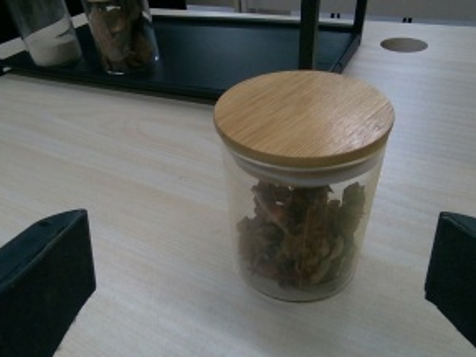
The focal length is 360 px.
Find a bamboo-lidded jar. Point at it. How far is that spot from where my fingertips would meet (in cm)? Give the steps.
Where the fingertips would meet: at (252, 219), depth ≈ 11.2 cm
Bamboo-lidded jar: at (303, 119), depth ≈ 13.1 cm
Ahead = object depth − fingertip depth = 13.1 − 11.2 = 1.9 cm
Right of the fingertips ≈ 2.0 cm
Down from the fingertips ≈ -3.5 cm
Total distance = √(ahead² + right² + down²) = √(1.9² + 2.0² + (-3.5)²) = 4.5 cm
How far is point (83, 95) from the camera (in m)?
0.37
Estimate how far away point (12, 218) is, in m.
0.23
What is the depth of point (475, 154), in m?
0.24
